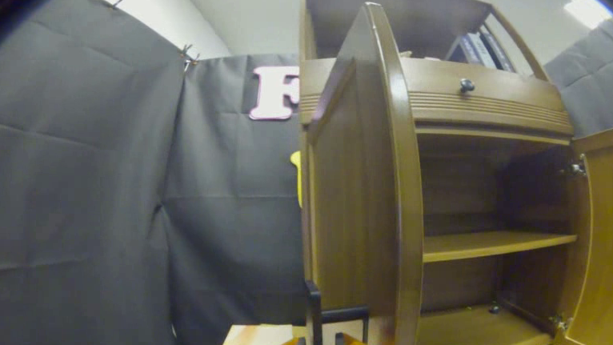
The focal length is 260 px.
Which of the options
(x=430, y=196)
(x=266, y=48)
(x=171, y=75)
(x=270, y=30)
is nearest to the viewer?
(x=430, y=196)

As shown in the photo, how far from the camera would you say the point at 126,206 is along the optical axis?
0.742m

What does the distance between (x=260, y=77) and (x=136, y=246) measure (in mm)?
1073

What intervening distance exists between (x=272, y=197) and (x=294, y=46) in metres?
2.709

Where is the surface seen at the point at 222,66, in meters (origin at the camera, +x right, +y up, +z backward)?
(-0.471, 0.692, -1.284)

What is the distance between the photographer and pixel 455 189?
0.743m

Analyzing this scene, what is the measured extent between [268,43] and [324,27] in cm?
238.0

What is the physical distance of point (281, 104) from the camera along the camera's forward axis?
4.018 ft

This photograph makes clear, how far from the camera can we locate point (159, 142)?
3.207 feet

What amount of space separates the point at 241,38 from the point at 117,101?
8.239 ft

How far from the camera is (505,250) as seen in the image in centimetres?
35.0

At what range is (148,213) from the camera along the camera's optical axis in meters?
0.838

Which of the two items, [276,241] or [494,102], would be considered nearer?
[494,102]

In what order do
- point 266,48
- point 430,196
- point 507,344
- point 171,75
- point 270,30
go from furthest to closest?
point 266,48 → point 270,30 → point 171,75 → point 430,196 → point 507,344

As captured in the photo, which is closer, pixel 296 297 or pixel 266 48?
pixel 296 297

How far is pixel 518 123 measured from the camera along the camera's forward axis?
0.399m

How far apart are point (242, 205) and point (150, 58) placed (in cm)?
92.9

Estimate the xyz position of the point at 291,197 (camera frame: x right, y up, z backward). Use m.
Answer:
(-0.063, -0.117, -1.071)

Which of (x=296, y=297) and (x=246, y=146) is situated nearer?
(x=296, y=297)

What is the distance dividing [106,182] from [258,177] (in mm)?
624

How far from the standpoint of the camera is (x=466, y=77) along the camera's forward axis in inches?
17.61

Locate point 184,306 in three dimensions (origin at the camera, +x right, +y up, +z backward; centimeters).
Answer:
(-54.1, -62.6, -86.9)

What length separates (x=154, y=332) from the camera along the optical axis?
25.38 inches
